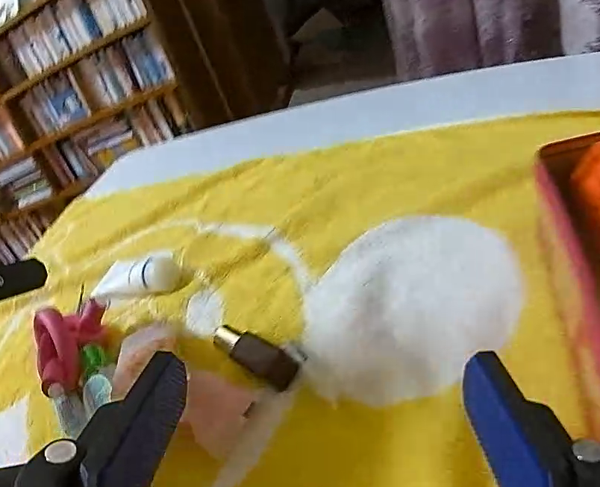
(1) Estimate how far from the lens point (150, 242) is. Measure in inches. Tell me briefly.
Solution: That's 17.2 inches.
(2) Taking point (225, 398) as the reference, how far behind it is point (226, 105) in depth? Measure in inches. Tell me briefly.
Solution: 59.4 inches behind.
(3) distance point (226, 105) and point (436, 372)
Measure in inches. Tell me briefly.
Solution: ~66.5 inches
